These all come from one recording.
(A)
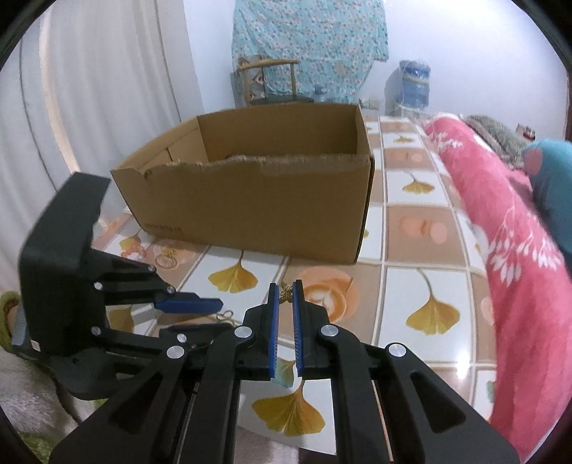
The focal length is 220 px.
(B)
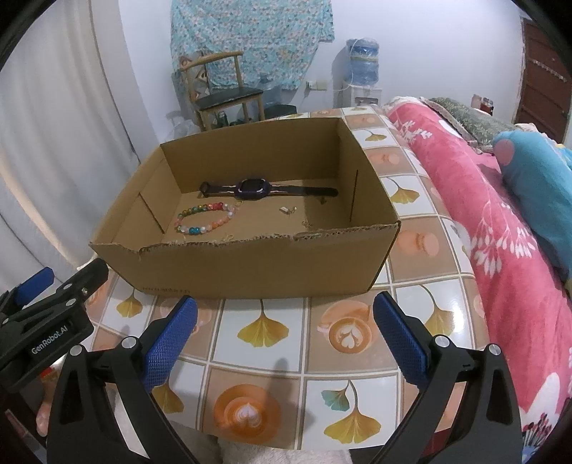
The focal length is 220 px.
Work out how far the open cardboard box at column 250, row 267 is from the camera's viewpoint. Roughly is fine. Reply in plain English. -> 179 millimeters.
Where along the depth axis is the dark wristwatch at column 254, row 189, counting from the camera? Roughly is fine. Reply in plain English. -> 336 millimeters, roughly.
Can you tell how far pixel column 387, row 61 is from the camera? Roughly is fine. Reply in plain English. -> 1204 millimeters or so.
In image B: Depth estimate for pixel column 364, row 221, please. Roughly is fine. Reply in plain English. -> About 228 millimeters.
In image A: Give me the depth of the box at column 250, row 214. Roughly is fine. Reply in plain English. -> I'd estimate 193 millimeters.
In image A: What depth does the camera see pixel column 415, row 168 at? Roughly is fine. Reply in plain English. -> Depth: 302 millimeters.
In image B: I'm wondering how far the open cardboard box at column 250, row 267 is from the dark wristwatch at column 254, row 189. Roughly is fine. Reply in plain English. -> 187 millimeters
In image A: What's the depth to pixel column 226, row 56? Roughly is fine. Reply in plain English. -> 1423 millimeters, roughly.
